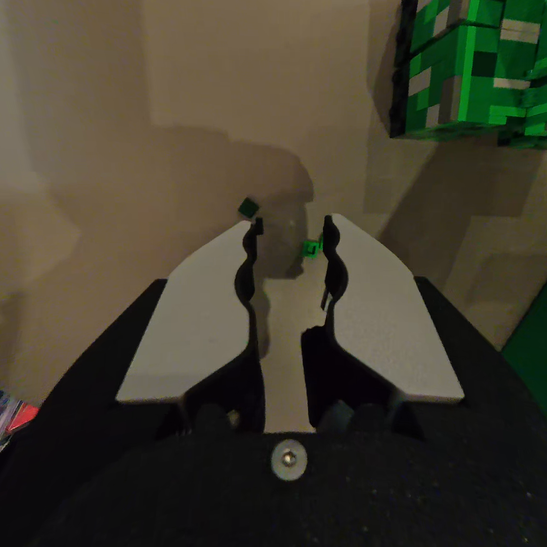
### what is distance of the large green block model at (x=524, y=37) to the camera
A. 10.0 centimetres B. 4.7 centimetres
A

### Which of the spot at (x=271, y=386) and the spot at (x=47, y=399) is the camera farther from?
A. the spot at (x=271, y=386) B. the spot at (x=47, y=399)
A

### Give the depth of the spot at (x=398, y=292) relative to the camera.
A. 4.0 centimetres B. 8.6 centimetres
B

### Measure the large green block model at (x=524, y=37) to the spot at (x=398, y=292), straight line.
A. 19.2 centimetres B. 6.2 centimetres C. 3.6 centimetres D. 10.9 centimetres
D

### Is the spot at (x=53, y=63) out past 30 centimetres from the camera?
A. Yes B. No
B

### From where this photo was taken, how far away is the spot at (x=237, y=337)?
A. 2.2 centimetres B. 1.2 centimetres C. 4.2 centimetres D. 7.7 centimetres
D

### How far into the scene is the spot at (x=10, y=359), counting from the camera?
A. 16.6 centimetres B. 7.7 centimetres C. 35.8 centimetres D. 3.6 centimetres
A

